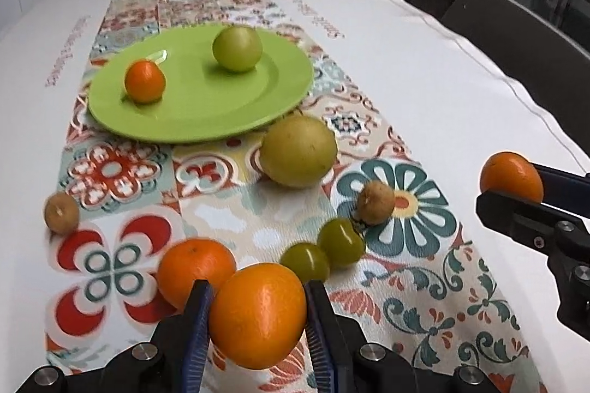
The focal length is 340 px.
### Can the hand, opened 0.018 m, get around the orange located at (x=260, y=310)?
No.

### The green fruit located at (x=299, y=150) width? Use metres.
0.046

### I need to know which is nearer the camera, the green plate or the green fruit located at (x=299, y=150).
green fruit

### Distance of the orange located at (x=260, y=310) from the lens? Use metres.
0.096

